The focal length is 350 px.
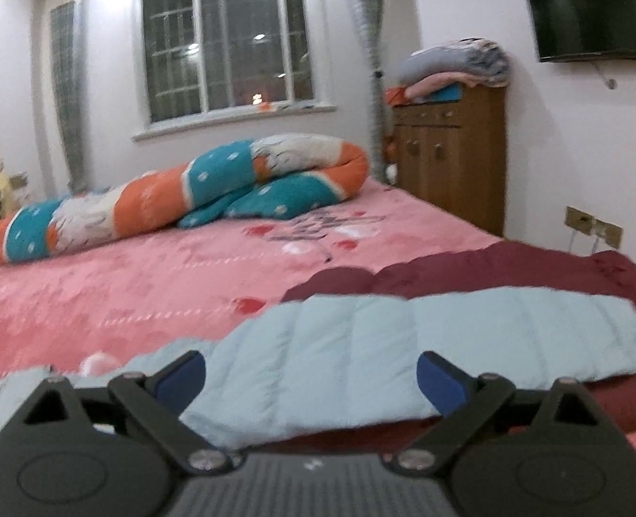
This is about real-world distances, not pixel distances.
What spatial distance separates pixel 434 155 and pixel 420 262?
1526 millimetres

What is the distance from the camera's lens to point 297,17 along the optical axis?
2.12 m

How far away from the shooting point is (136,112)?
2069 millimetres

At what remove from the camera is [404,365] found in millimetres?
239

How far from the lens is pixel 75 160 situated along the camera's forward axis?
6.497 feet

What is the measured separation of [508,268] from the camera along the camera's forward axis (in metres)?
0.37

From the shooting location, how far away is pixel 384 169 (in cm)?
242.1

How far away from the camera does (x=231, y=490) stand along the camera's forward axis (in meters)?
0.05

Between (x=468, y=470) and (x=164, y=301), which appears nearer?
(x=468, y=470)

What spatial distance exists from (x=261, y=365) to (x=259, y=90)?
7.971 feet

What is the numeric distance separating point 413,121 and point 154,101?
1785 mm

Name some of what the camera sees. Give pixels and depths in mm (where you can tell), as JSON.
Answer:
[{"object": "wooden cabinet", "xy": [453, 153], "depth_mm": 1595}, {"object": "maroon garment", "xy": [552, 272], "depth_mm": 345}, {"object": "wall television", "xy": [600, 5]}]

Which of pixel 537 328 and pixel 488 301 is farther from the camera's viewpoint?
pixel 488 301

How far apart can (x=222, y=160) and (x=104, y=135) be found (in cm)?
177.4

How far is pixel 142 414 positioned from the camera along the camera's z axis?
6.6 centimetres

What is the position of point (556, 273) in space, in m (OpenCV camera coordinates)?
(0.275, 0.014, 0.342)

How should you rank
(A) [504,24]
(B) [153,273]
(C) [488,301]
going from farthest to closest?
(A) [504,24]
(B) [153,273]
(C) [488,301]

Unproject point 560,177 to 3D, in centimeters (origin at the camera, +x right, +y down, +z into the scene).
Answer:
(102.2, -35.4, 121.5)
